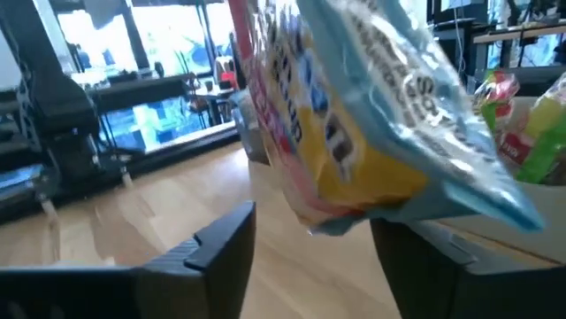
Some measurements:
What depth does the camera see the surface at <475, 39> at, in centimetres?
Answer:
254.5 centimetres
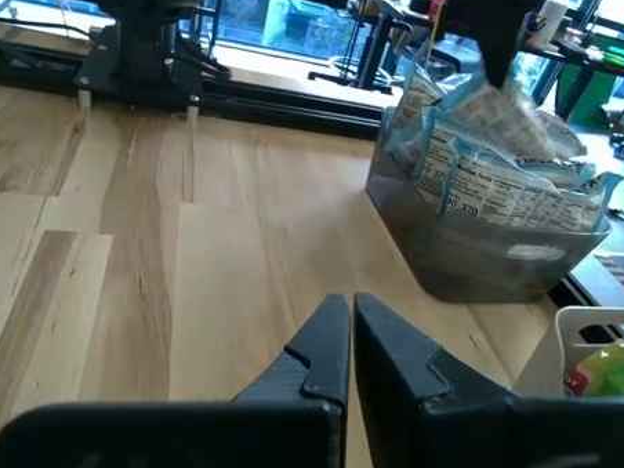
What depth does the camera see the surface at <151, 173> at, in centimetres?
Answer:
39.4 centimetres
